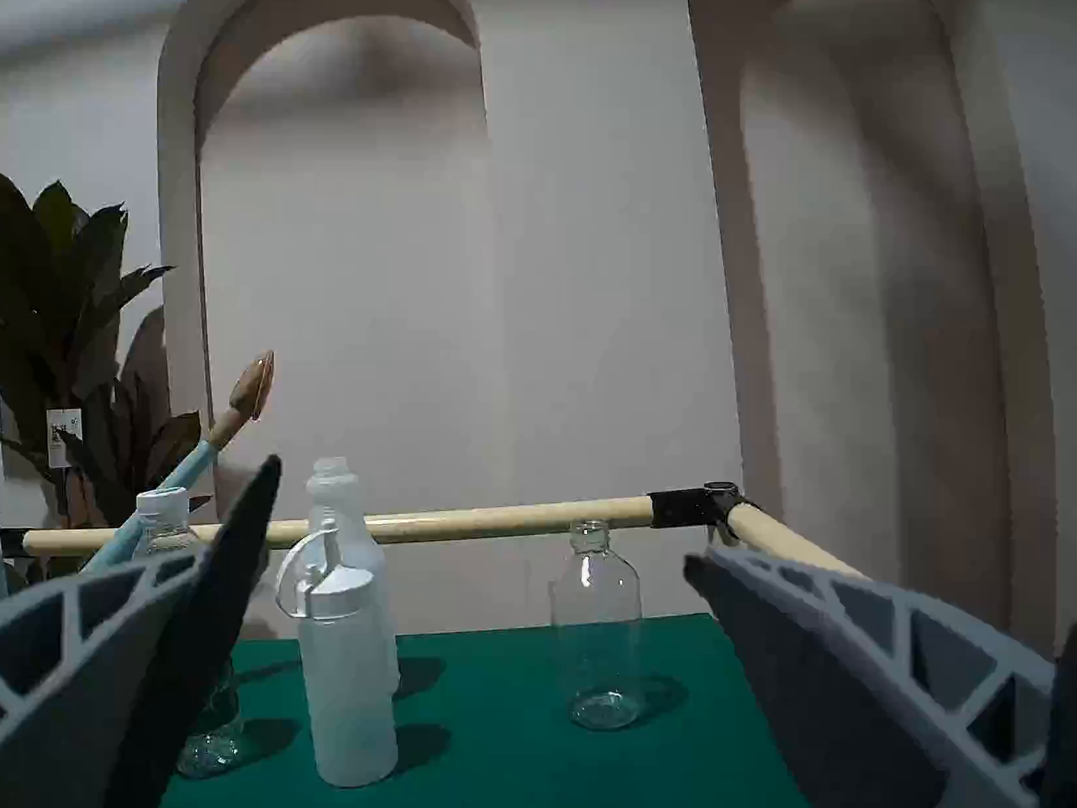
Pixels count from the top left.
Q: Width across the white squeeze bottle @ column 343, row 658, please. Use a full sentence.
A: In reality, the white squeeze bottle @ column 343, row 658 is 4.9 cm wide.
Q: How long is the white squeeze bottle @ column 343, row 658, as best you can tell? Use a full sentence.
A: In real life, the white squeeze bottle @ column 343, row 658 is about 15.6 cm long.
